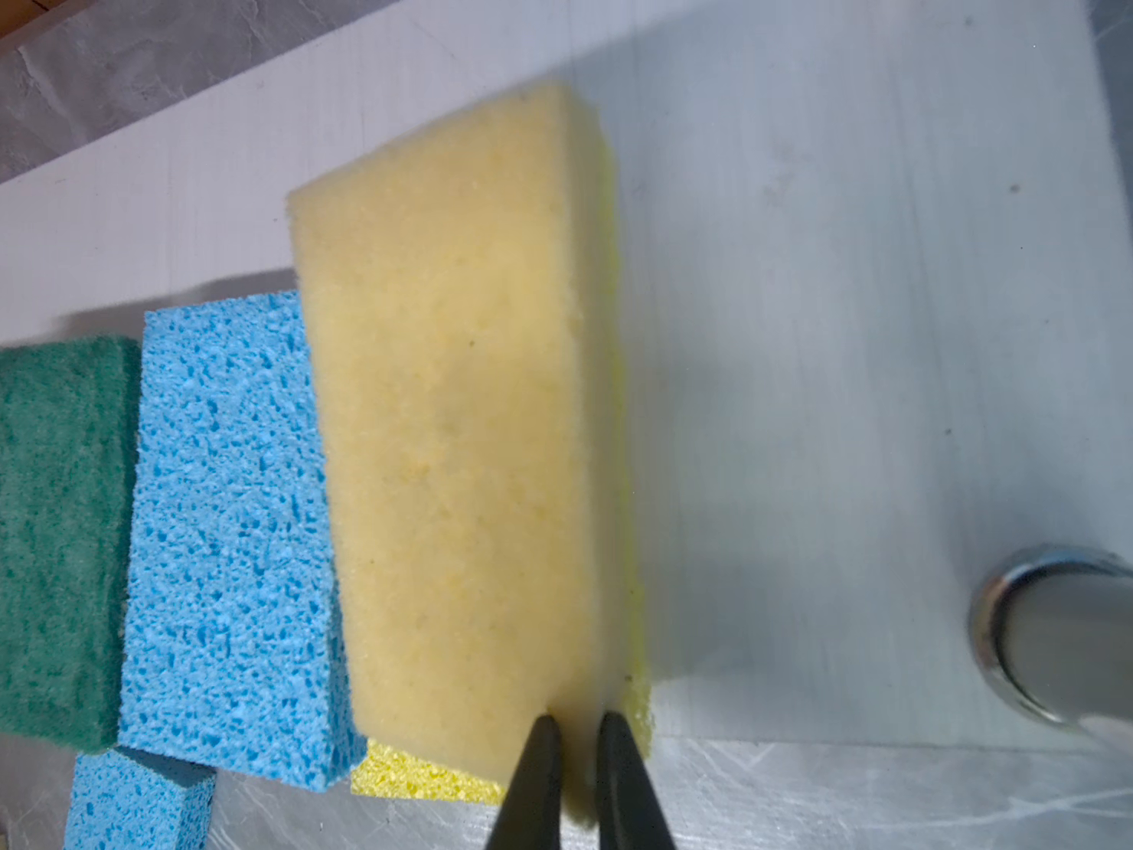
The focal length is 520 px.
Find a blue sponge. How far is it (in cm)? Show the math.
Position in the image: (235, 687)
Opposite edges: (179, 308), (246, 772)
Apparent size = √((246 − 179)² + (772 − 308)²) = 469 px
Real size ≈ 12.4 cm
Distance = focal length × real size / apparent size = 520 × 12.4 / 469 = 13.7 cm
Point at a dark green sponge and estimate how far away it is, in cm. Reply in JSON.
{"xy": [57, 407], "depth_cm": 16.3}
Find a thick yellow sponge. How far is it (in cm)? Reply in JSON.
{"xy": [455, 240], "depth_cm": 10.8}
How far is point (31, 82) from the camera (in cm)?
33.1
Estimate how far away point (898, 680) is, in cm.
10.4
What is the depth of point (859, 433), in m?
0.11
